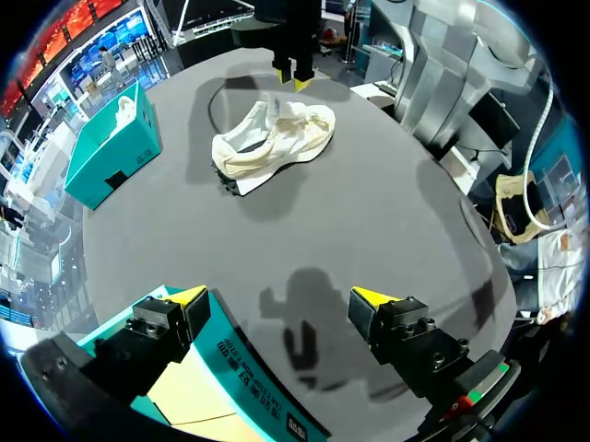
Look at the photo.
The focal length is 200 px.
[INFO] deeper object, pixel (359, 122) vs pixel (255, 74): pixel (255, 74)
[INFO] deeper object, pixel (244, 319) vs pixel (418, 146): pixel (418, 146)
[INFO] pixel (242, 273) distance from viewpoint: 31.2 centimeters
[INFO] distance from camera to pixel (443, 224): 33.5 centimeters
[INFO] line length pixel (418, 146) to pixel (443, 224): 22.5 centimeters
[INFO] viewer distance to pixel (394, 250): 31.9 centimeters
